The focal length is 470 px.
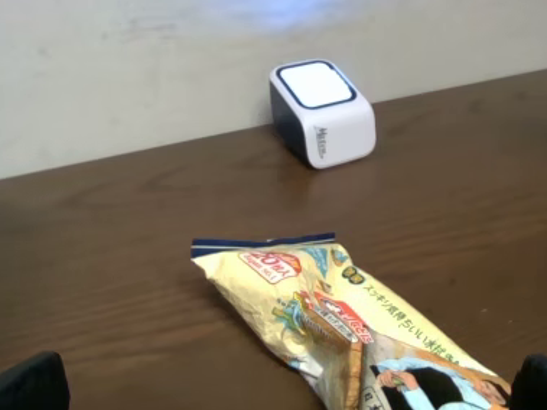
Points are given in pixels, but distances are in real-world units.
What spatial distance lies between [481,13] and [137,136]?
511 mm

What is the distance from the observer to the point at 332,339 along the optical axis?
0.234 meters

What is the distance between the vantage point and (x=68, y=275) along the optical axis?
0.391 meters

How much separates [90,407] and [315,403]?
135mm

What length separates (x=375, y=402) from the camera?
0.633ft

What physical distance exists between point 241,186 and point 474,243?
0.236 m

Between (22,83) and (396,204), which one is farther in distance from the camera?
(22,83)

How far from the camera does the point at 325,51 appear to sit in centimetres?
61.8

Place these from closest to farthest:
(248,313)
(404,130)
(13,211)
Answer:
(248,313) → (13,211) → (404,130)

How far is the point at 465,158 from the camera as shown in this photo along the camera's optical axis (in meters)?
0.521

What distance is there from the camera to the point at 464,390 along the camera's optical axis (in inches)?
8.44

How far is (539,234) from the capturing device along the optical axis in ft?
1.300

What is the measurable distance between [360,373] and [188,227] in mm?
266

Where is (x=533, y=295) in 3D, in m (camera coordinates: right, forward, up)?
(0.190, 0.334, -0.066)

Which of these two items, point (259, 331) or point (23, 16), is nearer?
point (259, 331)

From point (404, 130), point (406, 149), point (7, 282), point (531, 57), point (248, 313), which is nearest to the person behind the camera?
point (248, 313)

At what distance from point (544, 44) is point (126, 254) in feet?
2.332

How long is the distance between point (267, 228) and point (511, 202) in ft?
0.769

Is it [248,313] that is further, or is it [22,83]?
[22,83]

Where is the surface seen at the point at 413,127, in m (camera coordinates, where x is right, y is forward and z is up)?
(0.181, 0.603, 0.100)

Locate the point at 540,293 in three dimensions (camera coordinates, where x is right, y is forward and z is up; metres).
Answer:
(0.196, 0.335, -0.065)

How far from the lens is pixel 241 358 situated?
0.304m

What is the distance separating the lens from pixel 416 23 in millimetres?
642
